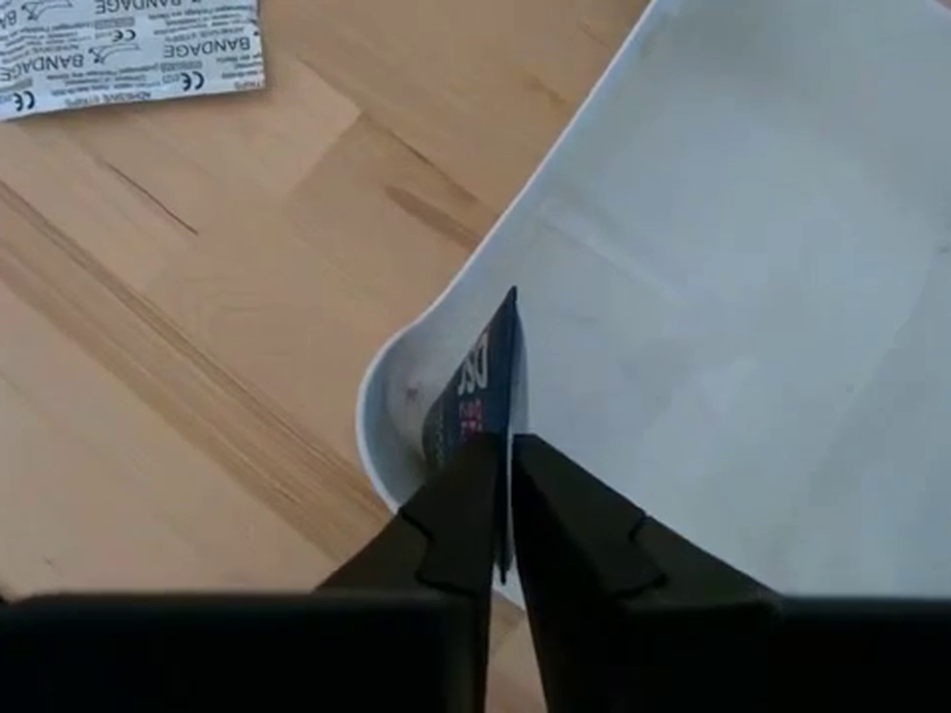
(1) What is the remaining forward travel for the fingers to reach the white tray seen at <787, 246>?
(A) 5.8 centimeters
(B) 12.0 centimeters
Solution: (B)
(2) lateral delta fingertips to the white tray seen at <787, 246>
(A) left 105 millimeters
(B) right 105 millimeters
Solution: (B)
